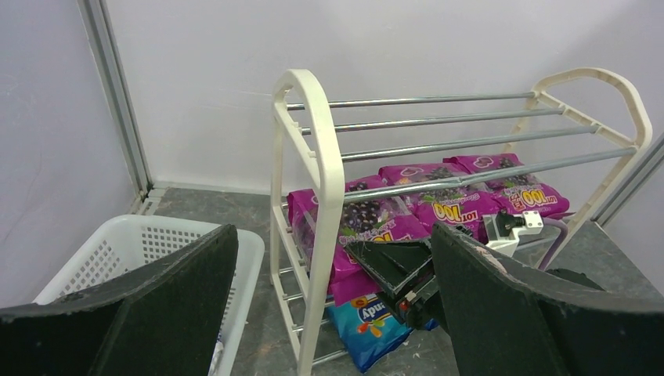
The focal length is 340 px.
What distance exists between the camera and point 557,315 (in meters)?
0.064

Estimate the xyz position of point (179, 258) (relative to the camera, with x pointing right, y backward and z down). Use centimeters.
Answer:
(-4.7, -10.1, 2.1)

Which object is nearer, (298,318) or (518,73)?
(298,318)

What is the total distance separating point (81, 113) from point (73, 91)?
0.135 feet

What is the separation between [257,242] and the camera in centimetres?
55.4

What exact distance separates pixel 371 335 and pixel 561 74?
49.4 centimetres

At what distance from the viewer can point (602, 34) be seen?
2.072ft

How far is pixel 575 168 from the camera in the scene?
2.702ft

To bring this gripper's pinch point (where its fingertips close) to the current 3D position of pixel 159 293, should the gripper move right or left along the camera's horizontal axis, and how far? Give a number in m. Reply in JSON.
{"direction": "left", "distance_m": 0.042}

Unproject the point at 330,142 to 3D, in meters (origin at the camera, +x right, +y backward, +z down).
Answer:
(-0.006, -0.271, -0.038)

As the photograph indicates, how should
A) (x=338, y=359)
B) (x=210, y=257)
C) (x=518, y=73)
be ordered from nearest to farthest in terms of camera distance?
(x=210, y=257)
(x=338, y=359)
(x=518, y=73)

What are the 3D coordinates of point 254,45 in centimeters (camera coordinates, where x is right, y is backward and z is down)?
(-15.5, -62.6, -26.8)

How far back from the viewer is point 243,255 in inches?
22.34

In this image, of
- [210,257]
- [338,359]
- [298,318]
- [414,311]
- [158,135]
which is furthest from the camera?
[158,135]

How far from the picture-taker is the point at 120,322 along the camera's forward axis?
0.068 m

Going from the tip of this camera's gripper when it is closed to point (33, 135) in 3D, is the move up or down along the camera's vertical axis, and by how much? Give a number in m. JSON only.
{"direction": "up", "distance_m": 0.095}

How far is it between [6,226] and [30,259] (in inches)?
2.81

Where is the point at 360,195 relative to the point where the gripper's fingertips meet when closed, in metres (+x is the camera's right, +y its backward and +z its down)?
(0.022, -0.142, -0.013)

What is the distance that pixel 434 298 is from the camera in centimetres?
30.5

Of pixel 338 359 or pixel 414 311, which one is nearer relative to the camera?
pixel 414 311

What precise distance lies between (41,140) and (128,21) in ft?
0.840

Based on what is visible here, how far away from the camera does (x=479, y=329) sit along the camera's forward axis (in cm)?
9.8

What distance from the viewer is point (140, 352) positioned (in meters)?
0.075

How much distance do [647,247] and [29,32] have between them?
126.5cm

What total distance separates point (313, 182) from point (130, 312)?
0.751 ft

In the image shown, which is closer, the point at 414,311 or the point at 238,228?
the point at 414,311

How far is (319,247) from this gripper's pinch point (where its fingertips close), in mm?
169
